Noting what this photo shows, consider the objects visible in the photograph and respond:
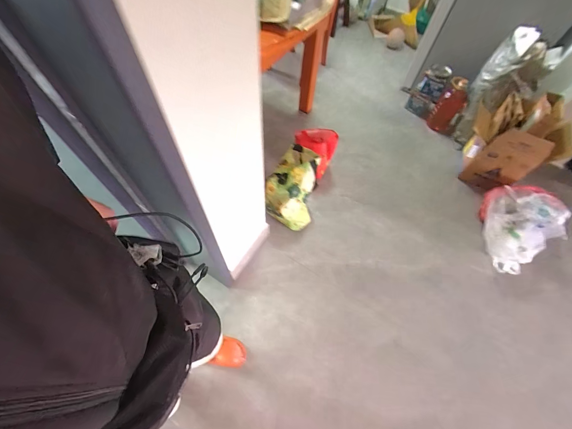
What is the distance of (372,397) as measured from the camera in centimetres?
103.7

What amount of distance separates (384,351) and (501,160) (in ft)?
4.046

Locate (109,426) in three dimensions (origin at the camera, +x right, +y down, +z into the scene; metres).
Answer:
(-0.212, 0.255, 0.313)

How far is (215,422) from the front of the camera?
998 mm

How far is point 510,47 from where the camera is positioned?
1429 millimetres

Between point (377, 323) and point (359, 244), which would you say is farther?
point (359, 244)

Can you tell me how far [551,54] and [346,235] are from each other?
1472 mm

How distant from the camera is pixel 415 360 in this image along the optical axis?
1.103 m

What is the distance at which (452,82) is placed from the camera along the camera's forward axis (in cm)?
165.9

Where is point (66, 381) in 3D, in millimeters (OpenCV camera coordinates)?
(-179, 137, 213)

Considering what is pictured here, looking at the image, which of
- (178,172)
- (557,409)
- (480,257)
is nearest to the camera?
(178,172)

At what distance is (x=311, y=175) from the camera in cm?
129.2

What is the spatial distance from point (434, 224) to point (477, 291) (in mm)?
401

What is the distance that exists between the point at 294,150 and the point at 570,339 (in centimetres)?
157.1

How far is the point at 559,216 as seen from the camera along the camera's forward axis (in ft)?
4.033

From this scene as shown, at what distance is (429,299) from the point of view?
1.245m

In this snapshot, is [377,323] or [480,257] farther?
[480,257]

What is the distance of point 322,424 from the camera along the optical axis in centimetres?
99.2

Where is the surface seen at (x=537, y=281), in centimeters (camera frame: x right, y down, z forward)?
(125.8, 33.8, 129.8)

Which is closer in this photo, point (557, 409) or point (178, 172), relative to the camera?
point (178, 172)

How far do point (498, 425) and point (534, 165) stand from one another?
1267mm

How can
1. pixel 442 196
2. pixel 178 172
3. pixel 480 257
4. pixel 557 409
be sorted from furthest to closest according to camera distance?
pixel 442 196 → pixel 480 257 → pixel 557 409 → pixel 178 172

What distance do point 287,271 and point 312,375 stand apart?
0.460 m
